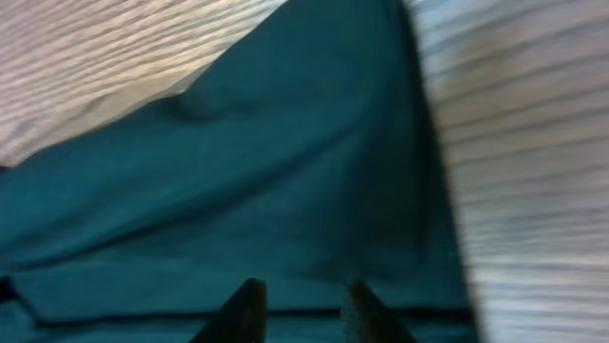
Question: The point at column 490, row 126 — depth? Measure in cm. Round it. Just the number.
Answer: 14

Question: How far is the point at column 202, row 149 from me, looking through this camera? Measure in cm. Round it. Just the number.
Answer: 18

Question: What is the depth value of the point at column 596, row 118? Measure in cm. Round it. Just the number.
Answer: 13

Question: From the camera's viewpoint, is the point at column 399, row 194 closer in than the point at column 159, row 196? Return a boolean.
Answer: true

Question: Which sits in front relative to the camera, the point at column 14, row 297 or the point at column 338, row 155?
Answer: point at column 338, row 155

Question: Give the 3D distance separating the point at column 159, row 196 and the point at column 596, row 118. Measure in cm. Round it. Just the number.
Answer: 21

